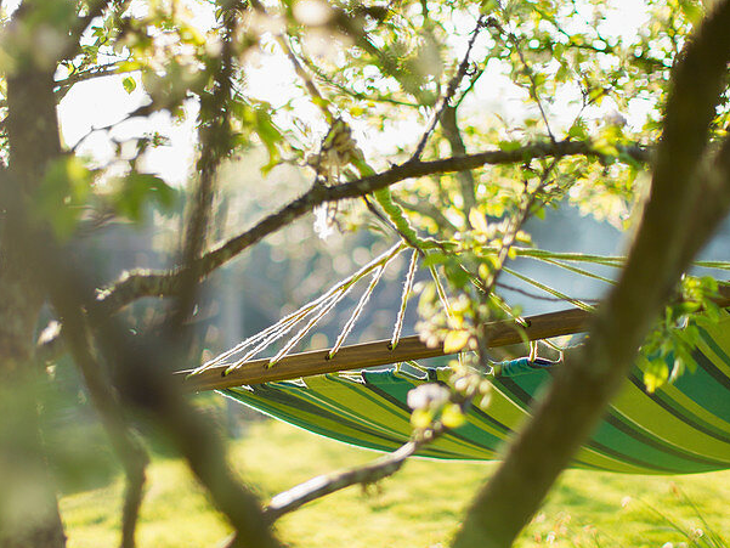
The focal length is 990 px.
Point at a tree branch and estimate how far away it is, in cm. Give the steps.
Pixel: (351, 190)
Edges: (95, 303), (640, 146)
Span in pixels = sqrt((640 - 95)^2 + (303 - 146)^2) = 567 px
Real span: about 110.0 cm
Distance from the camera = focal length * real span / span in pixels = 990 * 110.0 / 567 = 192.1 cm
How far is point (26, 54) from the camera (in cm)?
172.1
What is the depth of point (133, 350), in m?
1.429
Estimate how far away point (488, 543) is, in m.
1.631
